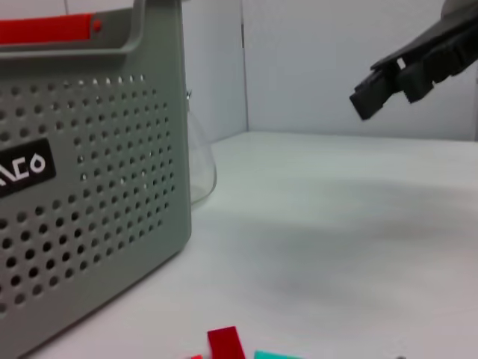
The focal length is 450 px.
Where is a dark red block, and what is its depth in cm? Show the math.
Position in the image: (225, 342)
Edges: (211, 348), (240, 342)
Apparent span = √((240 - 211)² + (348 - 342)²) = 30 px
Physical span ≈ 1.5 cm
Depth = focal length · physical span / apparent span = 450 · 1.5 / 30 = 22.5 cm
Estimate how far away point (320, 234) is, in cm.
38.5
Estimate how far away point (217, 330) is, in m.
0.240
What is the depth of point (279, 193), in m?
0.499
